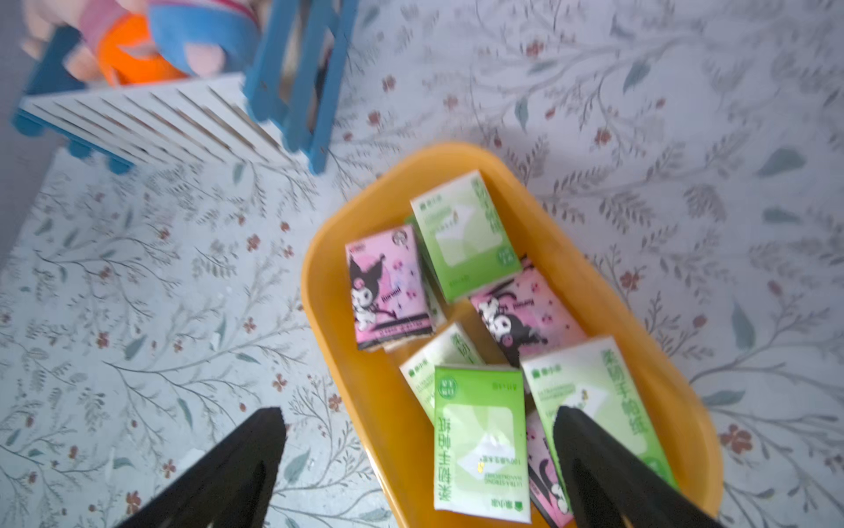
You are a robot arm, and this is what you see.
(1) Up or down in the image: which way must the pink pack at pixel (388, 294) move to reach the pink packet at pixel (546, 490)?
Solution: down
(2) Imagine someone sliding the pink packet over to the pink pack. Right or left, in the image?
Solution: left
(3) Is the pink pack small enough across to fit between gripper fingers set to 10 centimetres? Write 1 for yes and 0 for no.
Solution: 1
